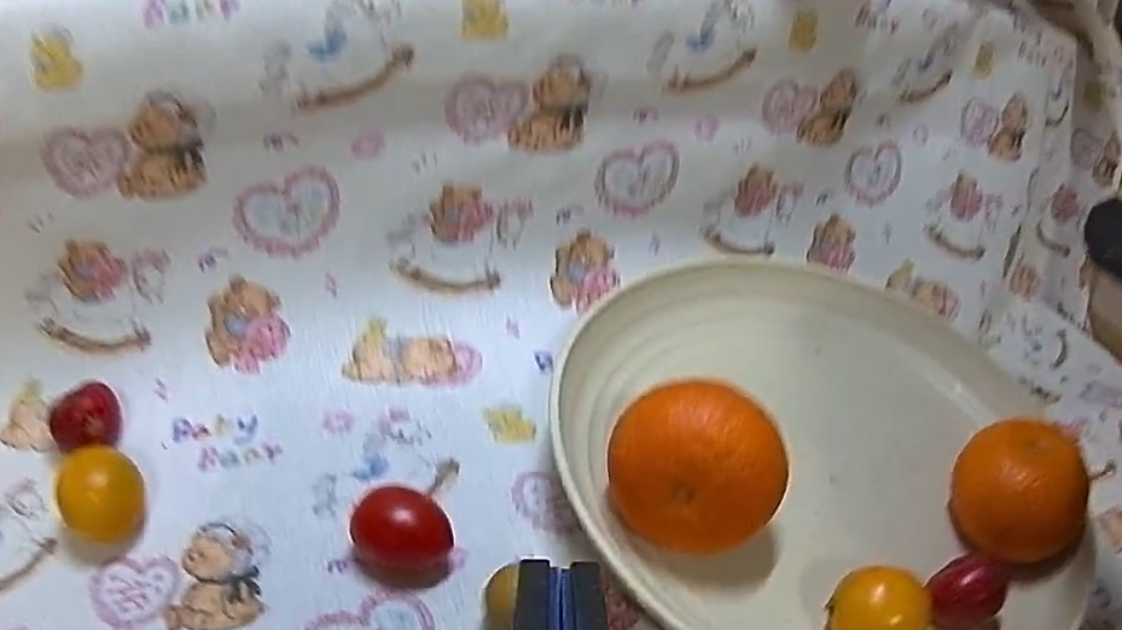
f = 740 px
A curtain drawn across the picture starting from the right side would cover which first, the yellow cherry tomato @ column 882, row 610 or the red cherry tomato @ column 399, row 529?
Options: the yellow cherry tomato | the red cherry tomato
the yellow cherry tomato
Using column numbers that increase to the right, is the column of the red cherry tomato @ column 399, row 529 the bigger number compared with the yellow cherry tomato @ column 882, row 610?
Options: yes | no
no
